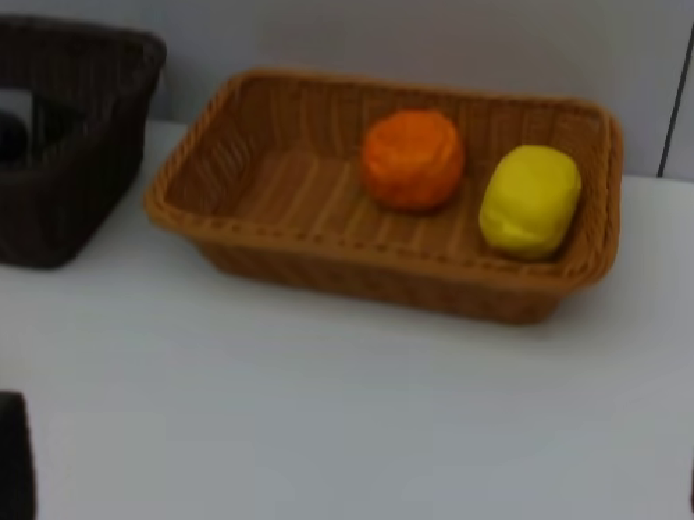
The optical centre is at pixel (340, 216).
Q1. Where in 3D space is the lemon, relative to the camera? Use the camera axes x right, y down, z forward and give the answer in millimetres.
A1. (121, -16, 528)

